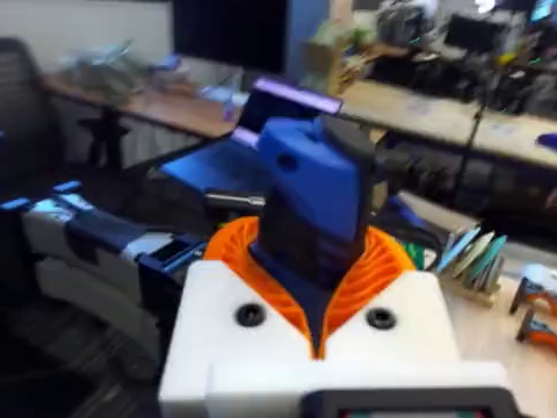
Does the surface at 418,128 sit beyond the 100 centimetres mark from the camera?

Yes.

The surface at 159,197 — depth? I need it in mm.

That's 2898 millimetres.

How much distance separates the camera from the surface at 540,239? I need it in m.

Maybe 1.883 metres.

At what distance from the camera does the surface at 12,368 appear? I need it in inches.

It's roughly 68.5 inches from the lens.

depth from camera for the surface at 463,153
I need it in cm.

I'd estimate 204.0 centimetres.

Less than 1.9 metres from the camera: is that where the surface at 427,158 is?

No.

